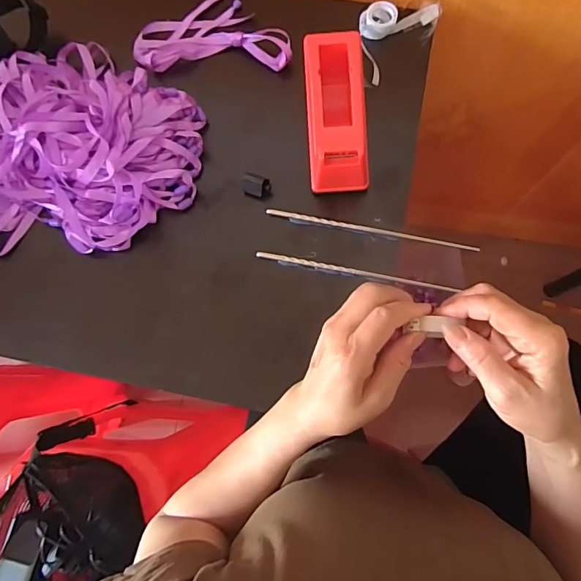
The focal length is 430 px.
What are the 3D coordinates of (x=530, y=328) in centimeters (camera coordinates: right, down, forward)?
(16.2, 2.5, 28.2)

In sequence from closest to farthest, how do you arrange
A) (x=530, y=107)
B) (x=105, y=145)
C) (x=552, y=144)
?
(x=105, y=145) → (x=530, y=107) → (x=552, y=144)

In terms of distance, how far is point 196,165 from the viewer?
1.577ft

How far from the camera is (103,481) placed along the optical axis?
2.176 ft

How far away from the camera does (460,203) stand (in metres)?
1.030

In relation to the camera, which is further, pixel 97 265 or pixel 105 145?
pixel 97 265

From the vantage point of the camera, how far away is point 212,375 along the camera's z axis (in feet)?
1.472

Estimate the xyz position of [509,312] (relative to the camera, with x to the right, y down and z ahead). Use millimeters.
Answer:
(151, 15, 288)

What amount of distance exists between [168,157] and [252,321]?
0.199 metres

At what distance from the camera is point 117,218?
0.445m

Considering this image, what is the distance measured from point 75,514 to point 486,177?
3.123 ft

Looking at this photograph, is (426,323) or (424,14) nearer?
(426,323)

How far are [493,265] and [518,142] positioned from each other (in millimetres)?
515

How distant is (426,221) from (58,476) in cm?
98.9

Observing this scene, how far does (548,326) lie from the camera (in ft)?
0.928

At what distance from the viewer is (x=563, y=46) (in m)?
0.556

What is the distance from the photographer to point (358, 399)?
314 mm

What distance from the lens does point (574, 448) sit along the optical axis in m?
0.297

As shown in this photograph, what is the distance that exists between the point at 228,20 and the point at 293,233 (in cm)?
29.6

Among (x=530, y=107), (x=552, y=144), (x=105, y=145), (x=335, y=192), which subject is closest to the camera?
(x=105, y=145)

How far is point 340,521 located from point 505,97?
669 mm

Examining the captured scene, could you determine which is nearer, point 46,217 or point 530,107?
point 46,217

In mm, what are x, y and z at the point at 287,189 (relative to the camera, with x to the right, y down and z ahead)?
(-3, -114, 478)
